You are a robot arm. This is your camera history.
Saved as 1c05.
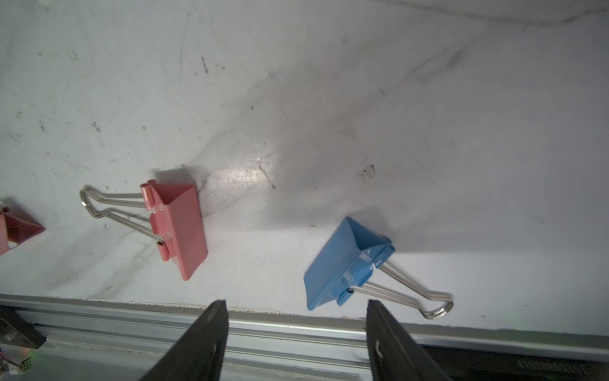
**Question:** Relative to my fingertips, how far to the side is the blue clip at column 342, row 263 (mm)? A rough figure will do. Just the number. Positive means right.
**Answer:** +21

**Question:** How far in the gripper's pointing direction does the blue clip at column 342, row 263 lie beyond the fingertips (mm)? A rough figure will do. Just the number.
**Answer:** 13

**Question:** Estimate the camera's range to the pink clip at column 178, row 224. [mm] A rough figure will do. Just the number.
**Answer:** 107

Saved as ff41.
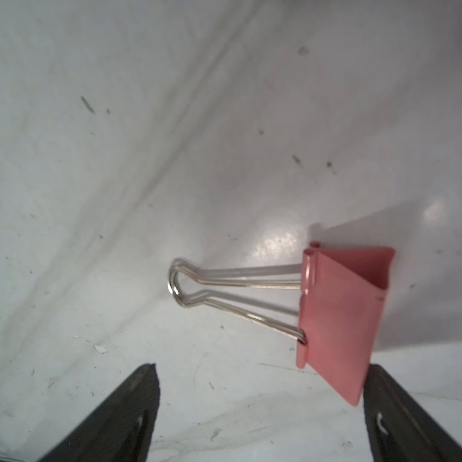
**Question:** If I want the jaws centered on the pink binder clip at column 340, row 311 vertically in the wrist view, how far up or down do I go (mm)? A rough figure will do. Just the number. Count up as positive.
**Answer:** +28

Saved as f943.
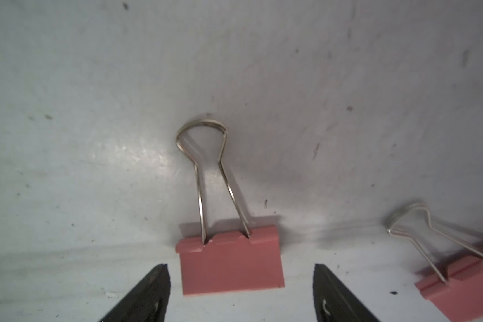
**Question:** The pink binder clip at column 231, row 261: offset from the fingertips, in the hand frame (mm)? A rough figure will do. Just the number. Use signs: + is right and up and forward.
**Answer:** [-6, +7, +1]

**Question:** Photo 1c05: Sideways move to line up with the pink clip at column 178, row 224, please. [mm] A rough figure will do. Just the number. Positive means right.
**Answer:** -60

